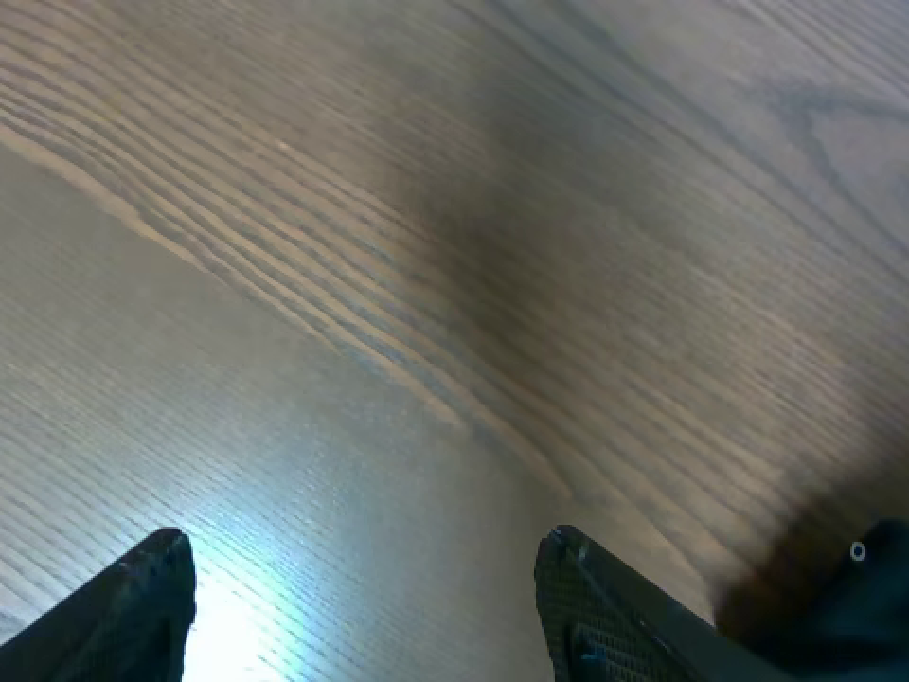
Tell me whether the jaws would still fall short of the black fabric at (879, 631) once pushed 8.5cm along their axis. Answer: Yes
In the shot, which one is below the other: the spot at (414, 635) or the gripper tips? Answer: The spot at (414, 635)
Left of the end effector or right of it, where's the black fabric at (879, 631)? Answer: right
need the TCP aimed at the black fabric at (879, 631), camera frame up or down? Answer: down
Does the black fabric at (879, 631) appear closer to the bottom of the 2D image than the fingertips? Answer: Yes
